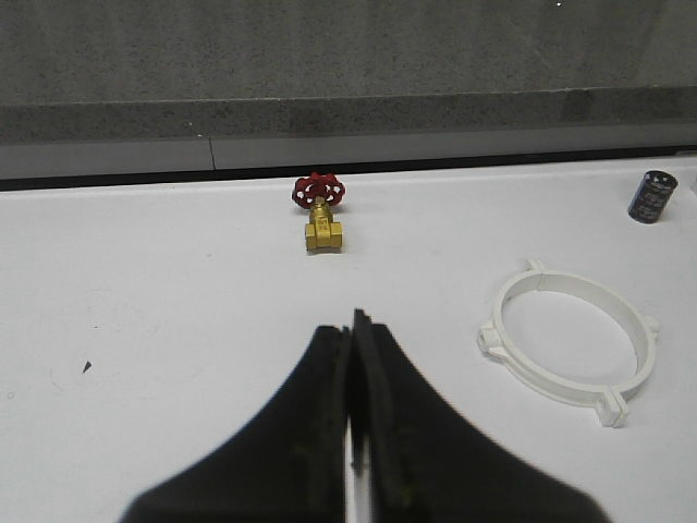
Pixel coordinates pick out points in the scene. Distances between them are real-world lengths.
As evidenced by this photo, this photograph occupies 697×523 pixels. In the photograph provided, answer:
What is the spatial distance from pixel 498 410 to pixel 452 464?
34.4 cm

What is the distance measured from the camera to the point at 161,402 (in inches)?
14.99

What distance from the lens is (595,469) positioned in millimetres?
353

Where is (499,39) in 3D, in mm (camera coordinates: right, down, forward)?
(174, -230, 625)

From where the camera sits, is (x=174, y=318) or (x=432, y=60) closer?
(x=174, y=318)

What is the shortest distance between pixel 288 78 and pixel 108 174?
8.54 inches

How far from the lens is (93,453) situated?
0.352 m

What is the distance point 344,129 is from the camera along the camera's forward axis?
0.548m

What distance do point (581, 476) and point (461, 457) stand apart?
1.104ft

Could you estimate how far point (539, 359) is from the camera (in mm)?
419

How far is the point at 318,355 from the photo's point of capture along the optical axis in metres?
0.107

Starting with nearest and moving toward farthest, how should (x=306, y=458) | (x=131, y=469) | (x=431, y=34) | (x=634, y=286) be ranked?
(x=306, y=458) → (x=131, y=469) → (x=634, y=286) → (x=431, y=34)

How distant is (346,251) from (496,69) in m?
0.256

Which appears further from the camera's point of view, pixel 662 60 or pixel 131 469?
pixel 662 60

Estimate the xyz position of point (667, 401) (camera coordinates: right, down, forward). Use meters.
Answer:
(0.231, 0.119, 0.391)

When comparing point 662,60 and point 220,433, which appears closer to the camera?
point 220,433

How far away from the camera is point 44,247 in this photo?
49.4 cm

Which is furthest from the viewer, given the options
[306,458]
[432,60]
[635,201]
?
[432,60]

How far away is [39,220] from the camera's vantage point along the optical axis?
1.713ft

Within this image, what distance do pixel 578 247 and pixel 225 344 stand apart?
0.337 metres

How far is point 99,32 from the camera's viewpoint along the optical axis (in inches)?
24.07

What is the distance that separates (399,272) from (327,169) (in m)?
0.172

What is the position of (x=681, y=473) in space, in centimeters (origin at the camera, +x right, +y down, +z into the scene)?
(21.7, 15.4, 35.0)
